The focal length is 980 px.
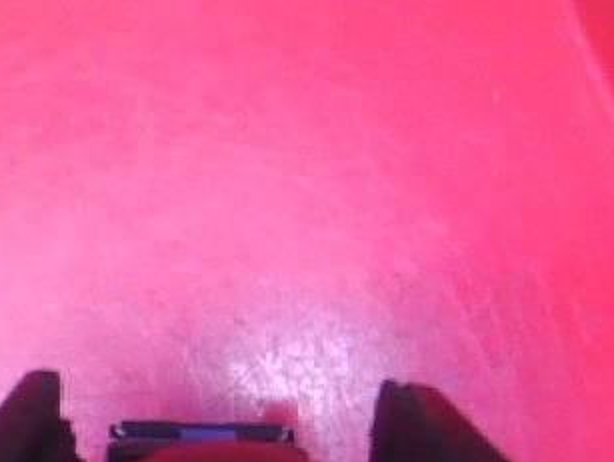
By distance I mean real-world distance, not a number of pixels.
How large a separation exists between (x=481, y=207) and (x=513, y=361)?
0.102ft

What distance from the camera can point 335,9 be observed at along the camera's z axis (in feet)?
0.68

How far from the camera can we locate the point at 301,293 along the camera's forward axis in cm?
19.2

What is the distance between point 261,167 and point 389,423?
0.277 ft

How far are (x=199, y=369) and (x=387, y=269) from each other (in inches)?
1.65

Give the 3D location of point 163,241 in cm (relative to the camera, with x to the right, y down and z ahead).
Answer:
(-2.8, 0.2, 19.1)

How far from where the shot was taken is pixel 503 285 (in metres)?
0.20

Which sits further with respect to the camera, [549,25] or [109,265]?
[549,25]

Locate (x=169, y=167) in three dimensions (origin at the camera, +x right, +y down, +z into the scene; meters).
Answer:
(-0.028, -0.013, 0.194)

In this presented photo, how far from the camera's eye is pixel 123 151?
194 mm

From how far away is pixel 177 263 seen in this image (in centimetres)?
19.1

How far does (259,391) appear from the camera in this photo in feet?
0.61

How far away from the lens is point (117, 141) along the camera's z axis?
0.19 meters

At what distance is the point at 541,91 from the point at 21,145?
0.350 ft

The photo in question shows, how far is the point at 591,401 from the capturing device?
195 mm

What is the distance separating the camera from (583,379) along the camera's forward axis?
19.6 centimetres

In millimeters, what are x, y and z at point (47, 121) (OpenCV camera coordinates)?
(-52, -22, 193)

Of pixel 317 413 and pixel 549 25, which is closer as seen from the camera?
pixel 317 413

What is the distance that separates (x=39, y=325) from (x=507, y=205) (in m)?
0.10
